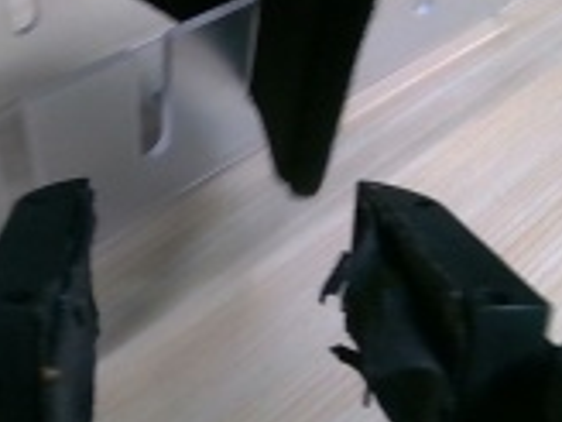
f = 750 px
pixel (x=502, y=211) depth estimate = 26 cm.
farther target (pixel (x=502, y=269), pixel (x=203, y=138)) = Pixel (x=203, y=138).
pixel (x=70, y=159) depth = 18 cm.
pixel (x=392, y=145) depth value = 27 cm.
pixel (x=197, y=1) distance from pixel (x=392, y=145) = 9 cm.
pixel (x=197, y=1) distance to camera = 21 cm.
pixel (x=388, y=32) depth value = 26 cm.
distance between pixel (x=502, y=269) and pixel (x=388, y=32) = 19 cm.
